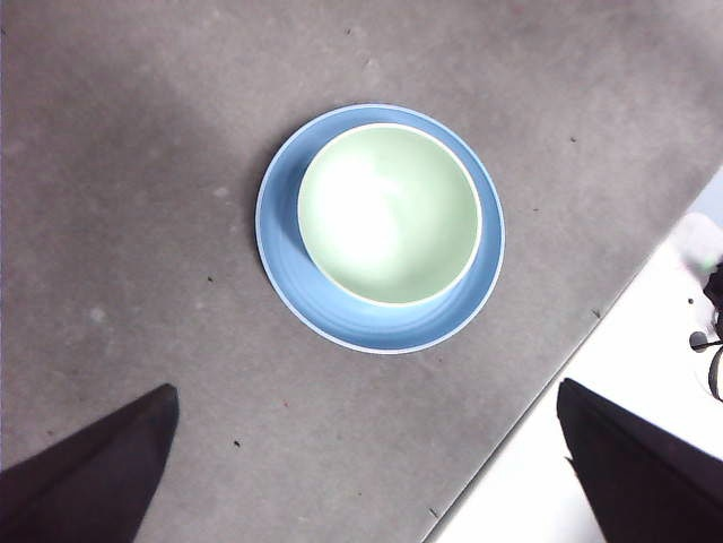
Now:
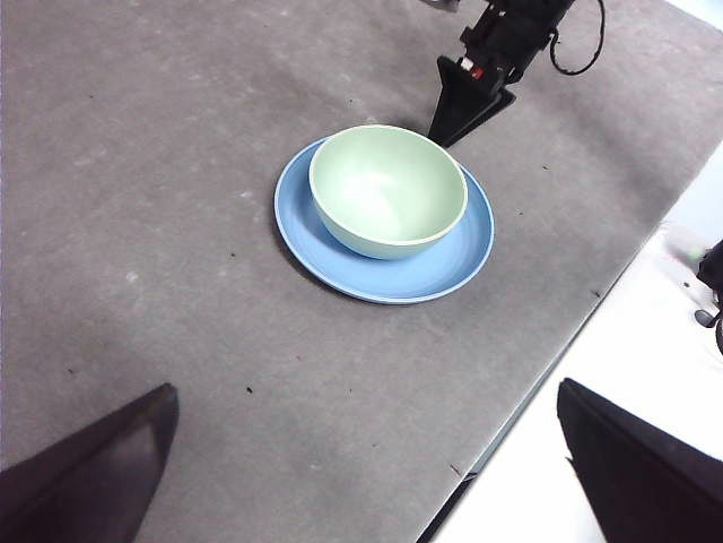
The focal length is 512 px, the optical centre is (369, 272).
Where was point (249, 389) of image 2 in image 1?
[236, 443]
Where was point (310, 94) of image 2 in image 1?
[295, 21]
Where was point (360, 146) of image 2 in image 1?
[359, 145]
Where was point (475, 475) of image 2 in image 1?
[450, 515]
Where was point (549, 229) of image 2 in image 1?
[563, 230]
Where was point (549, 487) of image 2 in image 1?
[516, 521]
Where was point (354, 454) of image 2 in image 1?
[340, 503]
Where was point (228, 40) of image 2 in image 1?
out of view
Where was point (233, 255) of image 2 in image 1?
[210, 280]
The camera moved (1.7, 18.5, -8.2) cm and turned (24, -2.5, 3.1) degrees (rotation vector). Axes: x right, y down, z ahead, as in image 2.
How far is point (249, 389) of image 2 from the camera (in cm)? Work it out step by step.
Match in image 1: (236, 443)
Lens distortion: small
Corrected for the turn = (236, 443) rotated by (-24, 2.5, -3.1) degrees = (244, 746)
Disparity in y = 746 - 389 = 357 px
Pixels from centre = 746 - 272 = 474 px
Depth = (focal length * move down - pixels from centre * move ahead) / disparity = (512 * 18.5 - 474 * (-8.2)) / 357 = (9472 - (-3886.8)) / 357 = 13358.8 / 357 = 37.4 cm
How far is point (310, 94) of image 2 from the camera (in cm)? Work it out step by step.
Match in image 1: (295, 21)
Lens distortion: small
Corrected for the turn = (295, 21) rotated by (-24, 2.5, -3.1) degrees = (318, 257)
Disparity in y = 257 - 94 = 163 px
Pixels from centre = 257 - 272 = -15 px
Depth = (focal length * move down - pixels from centre * move ahead) / disparity = (512 * 18.5 - (-15) * (-8.2)) / 163 = (9472 - 123) / 163 = 9349 / 163 = 57.4 cm
